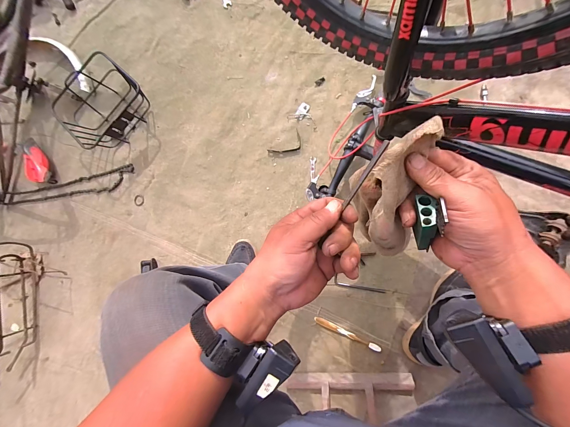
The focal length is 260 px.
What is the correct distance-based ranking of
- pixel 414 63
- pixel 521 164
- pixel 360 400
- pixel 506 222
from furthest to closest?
pixel 360 400
pixel 521 164
pixel 414 63
pixel 506 222

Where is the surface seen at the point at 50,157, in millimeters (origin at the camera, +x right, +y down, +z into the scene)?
(-813, -194, 897)

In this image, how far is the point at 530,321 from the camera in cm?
20.4

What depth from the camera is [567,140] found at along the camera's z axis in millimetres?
342

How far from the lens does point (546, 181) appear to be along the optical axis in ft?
1.43

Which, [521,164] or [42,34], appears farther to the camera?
[42,34]

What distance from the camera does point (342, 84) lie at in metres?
0.79

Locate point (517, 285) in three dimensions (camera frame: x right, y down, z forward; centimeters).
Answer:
(18.9, 5.9, 21.0)

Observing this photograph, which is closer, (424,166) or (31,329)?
(424,166)

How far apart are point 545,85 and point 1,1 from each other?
1.81 meters

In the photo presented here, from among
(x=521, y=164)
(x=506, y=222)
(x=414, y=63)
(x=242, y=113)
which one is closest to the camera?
(x=506, y=222)

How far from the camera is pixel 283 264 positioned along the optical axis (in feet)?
0.79

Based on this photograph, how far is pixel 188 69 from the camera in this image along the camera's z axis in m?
0.87

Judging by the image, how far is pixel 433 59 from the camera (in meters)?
0.33

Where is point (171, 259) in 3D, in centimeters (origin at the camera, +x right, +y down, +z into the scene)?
(-35.7, 14.6, 81.2)

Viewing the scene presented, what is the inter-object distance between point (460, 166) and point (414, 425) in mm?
327

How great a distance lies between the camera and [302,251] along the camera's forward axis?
0.24 m

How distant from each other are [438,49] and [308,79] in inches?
21.50

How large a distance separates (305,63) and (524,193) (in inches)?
28.14

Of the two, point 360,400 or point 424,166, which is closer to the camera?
point 424,166

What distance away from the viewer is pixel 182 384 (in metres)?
0.23

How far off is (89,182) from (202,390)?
0.90m

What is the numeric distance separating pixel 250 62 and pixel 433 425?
0.96m
